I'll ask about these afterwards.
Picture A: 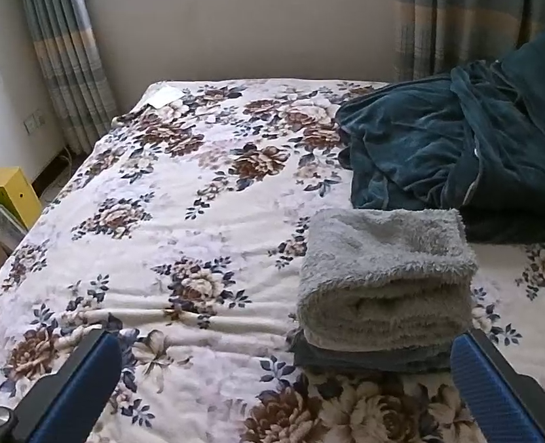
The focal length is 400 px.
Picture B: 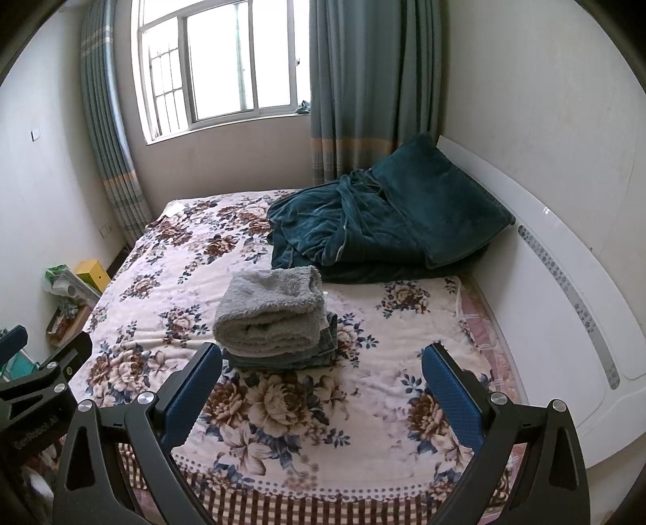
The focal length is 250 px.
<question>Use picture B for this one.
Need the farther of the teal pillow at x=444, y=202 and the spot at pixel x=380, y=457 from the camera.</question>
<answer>teal pillow at x=444, y=202</answer>
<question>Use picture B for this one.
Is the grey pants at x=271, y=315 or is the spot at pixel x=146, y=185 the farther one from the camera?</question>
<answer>spot at pixel x=146, y=185</answer>
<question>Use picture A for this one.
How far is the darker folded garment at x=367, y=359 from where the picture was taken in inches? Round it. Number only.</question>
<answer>25</answer>
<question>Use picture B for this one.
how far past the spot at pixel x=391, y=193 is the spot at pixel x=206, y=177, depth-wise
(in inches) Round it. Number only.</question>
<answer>27</answer>
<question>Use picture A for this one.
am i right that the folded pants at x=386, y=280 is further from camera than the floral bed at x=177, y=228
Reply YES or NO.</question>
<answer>NO</answer>
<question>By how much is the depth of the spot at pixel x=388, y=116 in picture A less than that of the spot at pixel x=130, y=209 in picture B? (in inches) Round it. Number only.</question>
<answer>24</answer>
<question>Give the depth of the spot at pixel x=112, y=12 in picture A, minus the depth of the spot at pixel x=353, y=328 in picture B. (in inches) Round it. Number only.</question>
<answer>40</answer>
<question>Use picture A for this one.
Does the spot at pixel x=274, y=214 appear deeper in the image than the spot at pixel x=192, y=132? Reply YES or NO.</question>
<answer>NO</answer>
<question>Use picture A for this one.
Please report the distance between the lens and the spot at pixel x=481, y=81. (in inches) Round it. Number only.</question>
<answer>45</answer>
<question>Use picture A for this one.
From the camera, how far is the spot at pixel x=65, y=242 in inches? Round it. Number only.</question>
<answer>42</answer>
